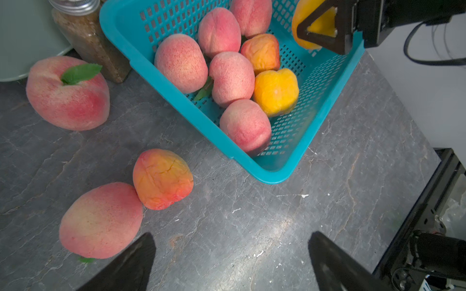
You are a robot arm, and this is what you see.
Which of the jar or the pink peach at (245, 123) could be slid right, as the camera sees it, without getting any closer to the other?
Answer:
the pink peach
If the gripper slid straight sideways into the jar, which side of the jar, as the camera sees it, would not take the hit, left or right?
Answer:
left
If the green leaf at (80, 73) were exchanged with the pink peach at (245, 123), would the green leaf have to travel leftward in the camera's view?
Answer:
no
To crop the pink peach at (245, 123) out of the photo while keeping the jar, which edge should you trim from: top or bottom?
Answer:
bottom
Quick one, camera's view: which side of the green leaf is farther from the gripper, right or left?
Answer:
left
